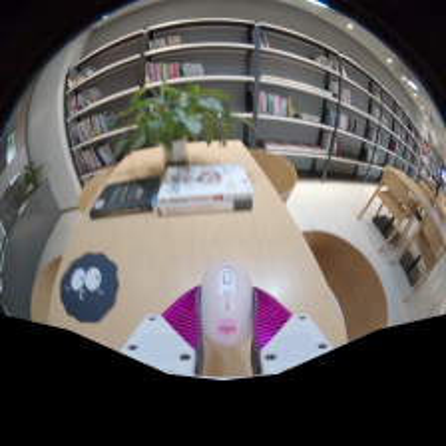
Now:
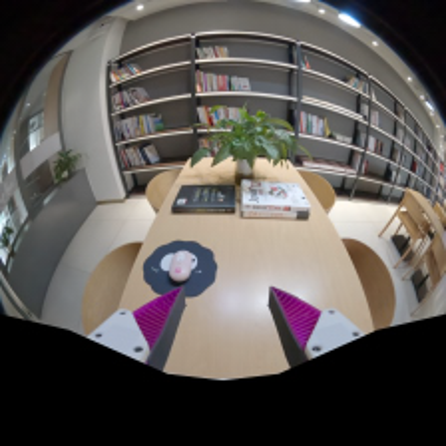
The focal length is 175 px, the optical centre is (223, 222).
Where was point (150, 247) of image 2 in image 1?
[66, 262]
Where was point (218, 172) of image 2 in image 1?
[149, 163]
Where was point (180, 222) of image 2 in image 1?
[95, 229]
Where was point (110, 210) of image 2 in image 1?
[72, 217]
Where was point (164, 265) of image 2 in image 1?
[74, 284]
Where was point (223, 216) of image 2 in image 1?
[140, 216]
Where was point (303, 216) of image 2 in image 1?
[244, 205]
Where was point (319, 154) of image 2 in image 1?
[283, 135]
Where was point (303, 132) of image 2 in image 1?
[263, 113]
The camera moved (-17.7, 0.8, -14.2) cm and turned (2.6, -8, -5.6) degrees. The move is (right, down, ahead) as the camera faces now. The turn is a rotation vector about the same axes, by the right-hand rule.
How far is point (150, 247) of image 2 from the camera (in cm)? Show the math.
In image 1: (66, 262)
Lens distortion: too large to triangulate
Depth by eye ≈ 53.0 cm
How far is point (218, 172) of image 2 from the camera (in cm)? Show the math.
In image 1: (149, 163)
Lens distortion: too large to triangulate
Depth by eye ≈ 95.7 cm
